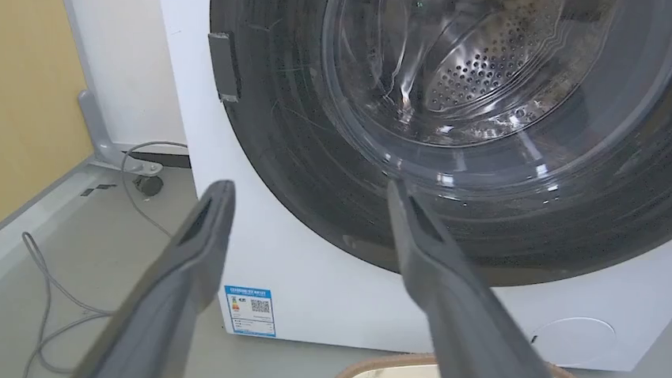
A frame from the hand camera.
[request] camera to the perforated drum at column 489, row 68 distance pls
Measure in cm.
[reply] Its depth is about 39.5 cm.
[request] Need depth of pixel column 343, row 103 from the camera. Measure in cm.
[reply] Depth: 40.7 cm.
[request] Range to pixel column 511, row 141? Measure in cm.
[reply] Around 42.5 cm.
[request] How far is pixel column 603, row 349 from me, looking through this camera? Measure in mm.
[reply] Approximately 548 mm.
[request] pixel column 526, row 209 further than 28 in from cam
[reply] Nope
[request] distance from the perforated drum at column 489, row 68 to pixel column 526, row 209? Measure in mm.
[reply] It comes to 149 mm.
